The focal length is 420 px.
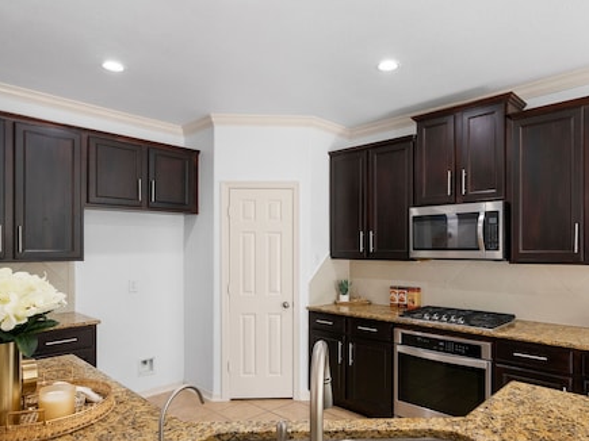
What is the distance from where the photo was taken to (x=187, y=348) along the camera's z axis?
4347 millimetres

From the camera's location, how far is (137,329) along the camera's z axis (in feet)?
13.5

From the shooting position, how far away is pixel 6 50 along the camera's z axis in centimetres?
284

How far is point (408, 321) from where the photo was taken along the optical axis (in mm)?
3180

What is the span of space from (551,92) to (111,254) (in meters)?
3.91

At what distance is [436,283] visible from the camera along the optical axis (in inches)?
146

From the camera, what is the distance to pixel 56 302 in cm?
125

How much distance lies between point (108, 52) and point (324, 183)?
7.08 ft

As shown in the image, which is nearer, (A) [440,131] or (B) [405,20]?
(B) [405,20]

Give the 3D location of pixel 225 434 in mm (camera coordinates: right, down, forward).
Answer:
(-193, 607, 1181)

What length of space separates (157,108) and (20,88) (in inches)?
39.0

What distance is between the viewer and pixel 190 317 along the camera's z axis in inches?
170

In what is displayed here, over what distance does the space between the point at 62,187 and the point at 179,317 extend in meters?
1.68

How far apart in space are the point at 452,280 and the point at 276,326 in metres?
1.67

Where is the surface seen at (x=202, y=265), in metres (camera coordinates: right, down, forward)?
(-0.88, 0.45, 4.16)

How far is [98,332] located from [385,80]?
10.7ft

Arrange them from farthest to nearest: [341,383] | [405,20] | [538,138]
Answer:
[341,383], [538,138], [405,20]

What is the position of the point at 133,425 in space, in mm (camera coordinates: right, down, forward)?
(-492, 632, 1308)

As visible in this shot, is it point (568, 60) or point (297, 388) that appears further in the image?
point (297, 388)

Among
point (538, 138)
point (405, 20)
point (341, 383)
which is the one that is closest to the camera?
point (405, 20)

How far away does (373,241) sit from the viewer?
385 cm

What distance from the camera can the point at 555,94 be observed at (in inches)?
121

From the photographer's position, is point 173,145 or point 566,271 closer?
point 566,271
